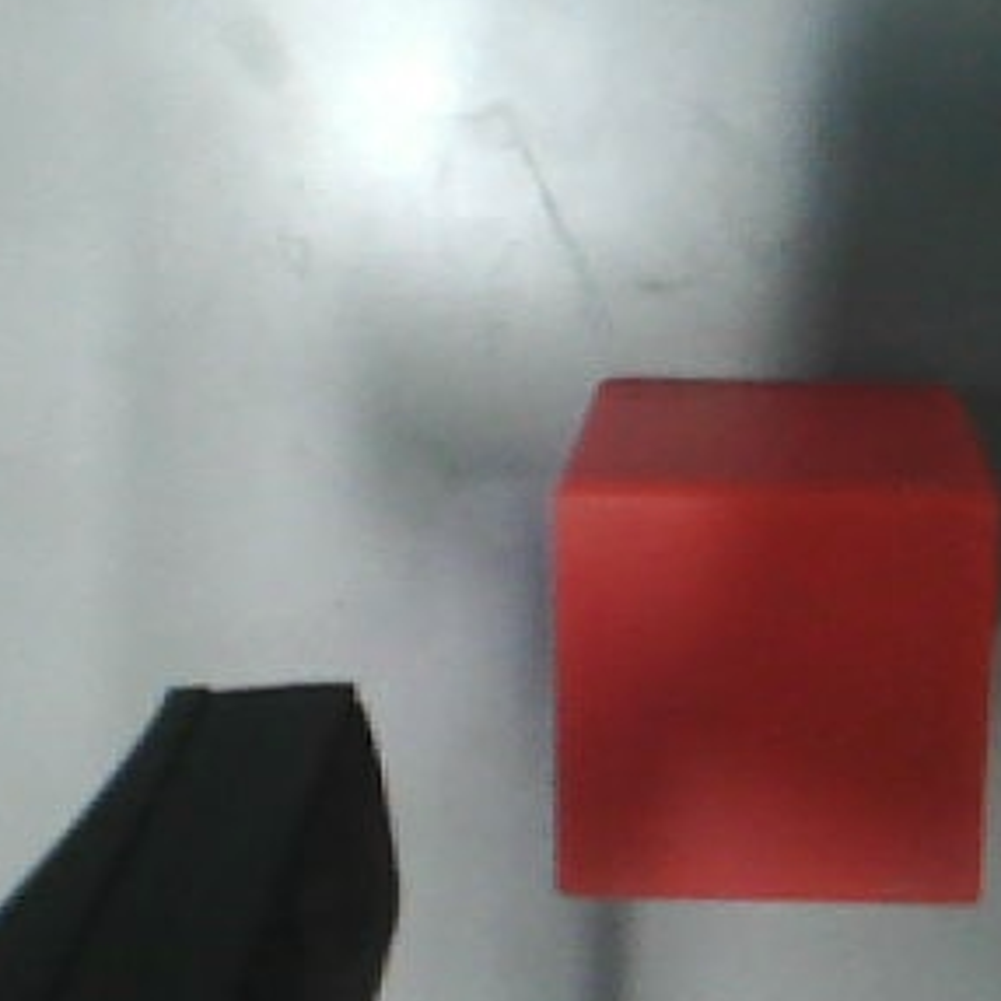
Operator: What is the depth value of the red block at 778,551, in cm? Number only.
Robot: 13.6
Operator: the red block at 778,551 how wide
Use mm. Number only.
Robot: 34
